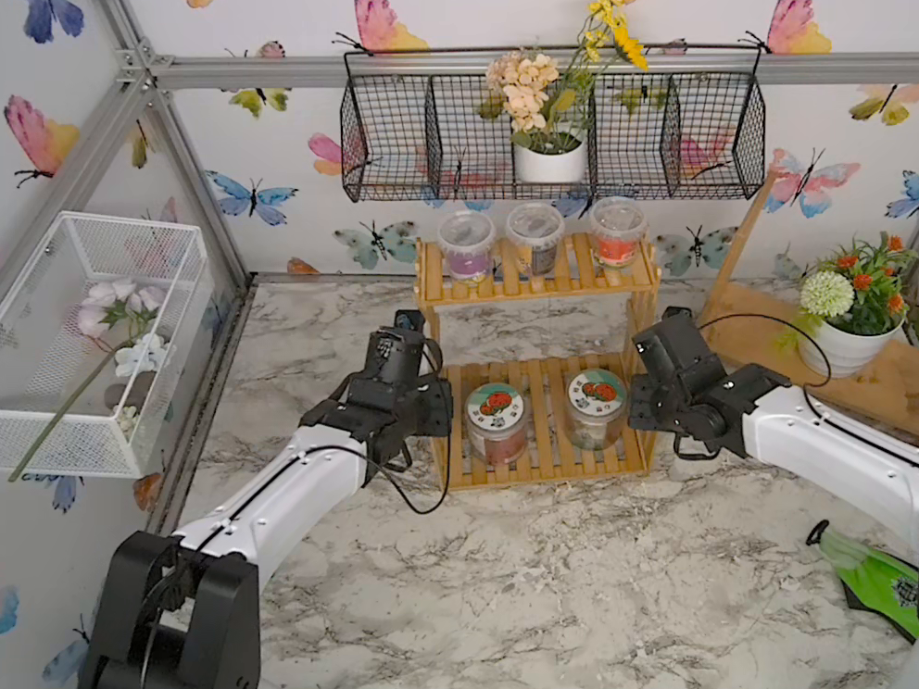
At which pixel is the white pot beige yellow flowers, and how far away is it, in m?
(545, 97), 0.838 m
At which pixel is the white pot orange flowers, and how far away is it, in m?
(852, 311), 0.914 m
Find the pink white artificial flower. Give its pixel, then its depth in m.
(112, 312), 0.752 m
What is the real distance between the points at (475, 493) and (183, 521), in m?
0.396
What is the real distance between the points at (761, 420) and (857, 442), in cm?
8.0
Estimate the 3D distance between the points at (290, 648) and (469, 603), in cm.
21.9
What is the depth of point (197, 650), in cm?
43.4
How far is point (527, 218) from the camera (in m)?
0.828
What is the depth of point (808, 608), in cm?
87.2
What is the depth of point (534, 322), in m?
1.179
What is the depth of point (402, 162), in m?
1.029
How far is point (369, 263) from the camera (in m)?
1.247
